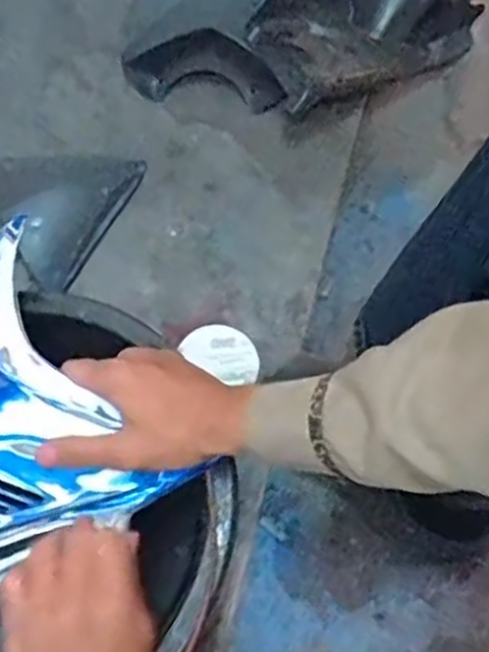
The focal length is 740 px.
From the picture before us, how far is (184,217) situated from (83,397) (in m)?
0.429

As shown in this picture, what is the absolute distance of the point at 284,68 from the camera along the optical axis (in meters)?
0.909

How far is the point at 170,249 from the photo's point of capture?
0.895m

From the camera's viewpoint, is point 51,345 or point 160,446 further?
point 51,345

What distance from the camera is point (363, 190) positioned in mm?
929

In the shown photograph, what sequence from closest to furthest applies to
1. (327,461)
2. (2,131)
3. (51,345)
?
(327,461) < (51,345) < (2,131)

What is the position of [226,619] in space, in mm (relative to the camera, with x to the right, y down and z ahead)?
(-19, 296, 757)

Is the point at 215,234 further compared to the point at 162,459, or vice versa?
the point at 215,234

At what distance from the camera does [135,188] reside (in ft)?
3.051

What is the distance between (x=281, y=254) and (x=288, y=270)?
2.2 centimetres

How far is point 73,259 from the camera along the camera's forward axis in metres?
0.875

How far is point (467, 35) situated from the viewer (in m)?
1.005

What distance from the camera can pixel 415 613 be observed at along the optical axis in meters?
0.768

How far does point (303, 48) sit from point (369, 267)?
0.278 metres

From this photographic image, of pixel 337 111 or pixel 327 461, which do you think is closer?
pixel 327 461

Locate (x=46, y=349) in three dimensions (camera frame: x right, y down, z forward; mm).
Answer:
(-157, 18, 588)

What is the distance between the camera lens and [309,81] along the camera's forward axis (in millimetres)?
903

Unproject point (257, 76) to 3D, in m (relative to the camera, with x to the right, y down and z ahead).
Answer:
(0.017, -0.313, 0.928)

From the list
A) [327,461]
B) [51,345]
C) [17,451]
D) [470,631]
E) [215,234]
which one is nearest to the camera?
[327,461]

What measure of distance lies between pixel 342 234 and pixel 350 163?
93 mm

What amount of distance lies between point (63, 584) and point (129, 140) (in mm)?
652

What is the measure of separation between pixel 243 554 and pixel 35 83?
66.6 centimetres

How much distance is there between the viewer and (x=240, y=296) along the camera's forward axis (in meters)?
0.866
